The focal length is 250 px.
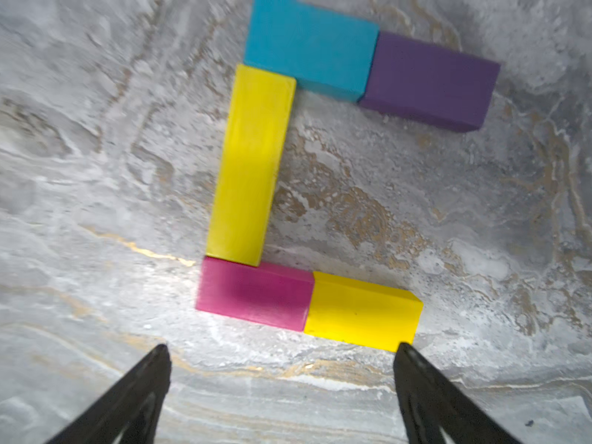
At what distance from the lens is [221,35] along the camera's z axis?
12.7 centimetres

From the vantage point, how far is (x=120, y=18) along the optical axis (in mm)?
123

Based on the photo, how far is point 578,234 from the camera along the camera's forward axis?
0.521ft

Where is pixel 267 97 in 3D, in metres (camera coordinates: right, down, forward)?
(-0.014, -0.056, 0.119)

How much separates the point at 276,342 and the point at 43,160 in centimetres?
16.2

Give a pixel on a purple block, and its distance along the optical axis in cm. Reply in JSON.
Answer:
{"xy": [430, 80], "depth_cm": 12.3}

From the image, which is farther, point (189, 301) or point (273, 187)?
point (189, 301)

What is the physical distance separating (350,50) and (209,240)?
11.1 centimetres

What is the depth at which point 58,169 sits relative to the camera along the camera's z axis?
0.13 m

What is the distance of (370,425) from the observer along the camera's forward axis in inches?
6.57

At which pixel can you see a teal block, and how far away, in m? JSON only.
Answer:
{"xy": [310, 50], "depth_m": 0.117}

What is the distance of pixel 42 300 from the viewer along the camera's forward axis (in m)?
0.14

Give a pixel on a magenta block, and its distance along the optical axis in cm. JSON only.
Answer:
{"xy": [252, 294], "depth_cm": 13.2}

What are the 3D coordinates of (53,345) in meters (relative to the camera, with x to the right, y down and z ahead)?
(-0.147, 0.069, 0.145)

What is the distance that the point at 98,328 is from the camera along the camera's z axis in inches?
5.73

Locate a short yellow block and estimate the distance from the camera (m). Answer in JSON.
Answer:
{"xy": [362, 311], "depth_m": 0.138}

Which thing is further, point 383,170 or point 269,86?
point 383,170

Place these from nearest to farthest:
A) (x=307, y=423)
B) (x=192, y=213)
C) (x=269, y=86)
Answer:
(x=269, y=86) < (x=192, y=213) < (x=307, y=423)

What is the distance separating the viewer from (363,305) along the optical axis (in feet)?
0.45

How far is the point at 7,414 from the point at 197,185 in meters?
0.18

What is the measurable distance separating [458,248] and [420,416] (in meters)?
0.10

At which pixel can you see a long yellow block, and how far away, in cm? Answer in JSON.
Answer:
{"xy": [252, 165], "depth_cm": 12.3}
